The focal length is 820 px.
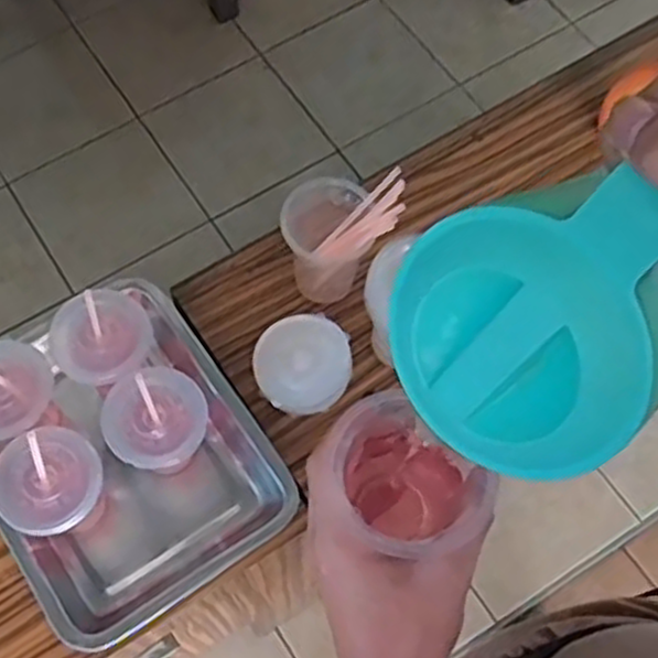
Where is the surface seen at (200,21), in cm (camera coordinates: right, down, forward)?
(-27.2, -63.6, 174.0)

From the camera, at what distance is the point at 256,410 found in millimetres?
786

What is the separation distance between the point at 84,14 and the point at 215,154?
504mm

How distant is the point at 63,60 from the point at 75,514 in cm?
131.2

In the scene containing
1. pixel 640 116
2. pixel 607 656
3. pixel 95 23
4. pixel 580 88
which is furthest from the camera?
pixel 95 23

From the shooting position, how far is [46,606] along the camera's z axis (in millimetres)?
685

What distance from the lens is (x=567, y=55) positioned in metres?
1.720

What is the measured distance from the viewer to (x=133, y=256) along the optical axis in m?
1.573

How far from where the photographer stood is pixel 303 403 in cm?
78.5

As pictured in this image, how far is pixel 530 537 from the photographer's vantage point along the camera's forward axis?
1.256 meters

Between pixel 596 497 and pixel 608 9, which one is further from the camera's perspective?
pixel 608 9

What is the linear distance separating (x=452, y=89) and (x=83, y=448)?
1.267 m

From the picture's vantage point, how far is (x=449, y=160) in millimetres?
959

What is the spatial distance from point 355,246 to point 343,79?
41.98 inches

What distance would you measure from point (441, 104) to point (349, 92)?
0.186 m

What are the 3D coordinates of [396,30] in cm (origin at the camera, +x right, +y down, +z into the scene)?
(13.6, -62.1, 177.7)

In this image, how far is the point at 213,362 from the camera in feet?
2.602

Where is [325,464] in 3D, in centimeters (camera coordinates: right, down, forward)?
(-0.2, 7.1, 42.7)

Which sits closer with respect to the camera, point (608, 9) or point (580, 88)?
point (580, 88)

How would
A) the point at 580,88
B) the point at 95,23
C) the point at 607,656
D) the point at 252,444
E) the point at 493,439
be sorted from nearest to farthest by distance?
the point at 493,439 → the point at 607,656 → the point at 252,444 → the point at 580,88 → the point at 95,23

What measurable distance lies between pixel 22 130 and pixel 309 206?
1.113 meters

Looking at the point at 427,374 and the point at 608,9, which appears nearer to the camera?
the point at 427,374

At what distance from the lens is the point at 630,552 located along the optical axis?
145.5cm
